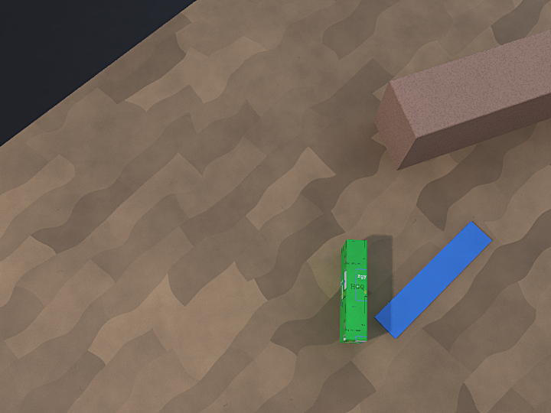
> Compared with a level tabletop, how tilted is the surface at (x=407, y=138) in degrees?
90
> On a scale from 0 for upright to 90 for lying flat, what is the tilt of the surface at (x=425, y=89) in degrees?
90
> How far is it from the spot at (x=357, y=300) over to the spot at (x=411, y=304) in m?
0.066
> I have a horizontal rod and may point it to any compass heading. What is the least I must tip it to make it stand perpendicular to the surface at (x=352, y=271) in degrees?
90
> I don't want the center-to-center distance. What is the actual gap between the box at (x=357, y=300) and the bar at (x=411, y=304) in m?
0.013
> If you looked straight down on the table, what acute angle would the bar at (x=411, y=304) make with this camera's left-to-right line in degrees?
43
